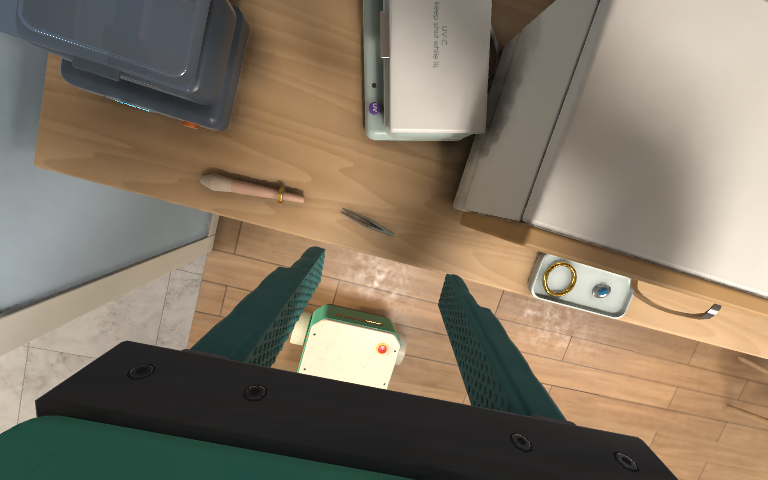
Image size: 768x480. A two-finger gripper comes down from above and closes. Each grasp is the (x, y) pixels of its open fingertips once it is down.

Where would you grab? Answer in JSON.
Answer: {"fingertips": [[361, 233], [373, 211]]}

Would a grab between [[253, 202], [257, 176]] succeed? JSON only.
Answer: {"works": true}

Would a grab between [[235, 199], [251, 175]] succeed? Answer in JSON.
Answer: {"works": true}

